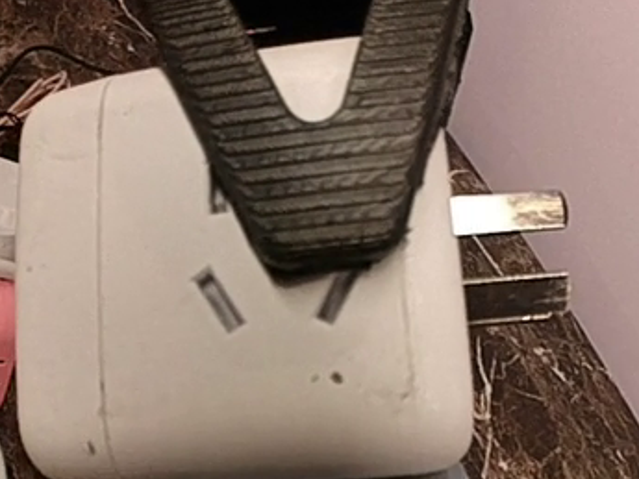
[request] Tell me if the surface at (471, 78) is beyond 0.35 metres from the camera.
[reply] yes
